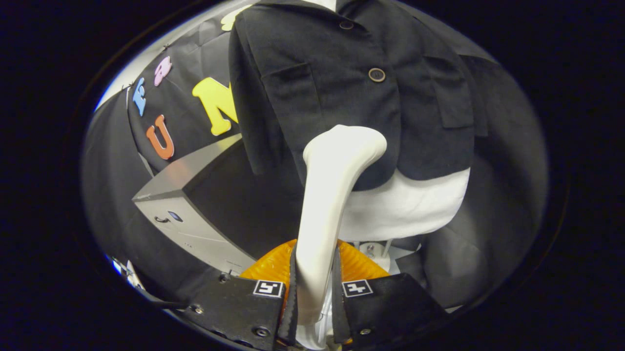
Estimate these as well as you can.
closest to lens, the garment steamer at <332, 195> or the black short jacket at <352, 92>:
the garment steamer
measured distance the black short jacket at <352, 92> to the garment steamer at <332, 195>:
17.1 centimeters
more distant of the surface at <248, 155> / the surface at <364, 71>:
the surface at <248, 155>
Distance (the surface at <248, 155>, the white mannequin torso at <405, 204>):
35.5 centimeters
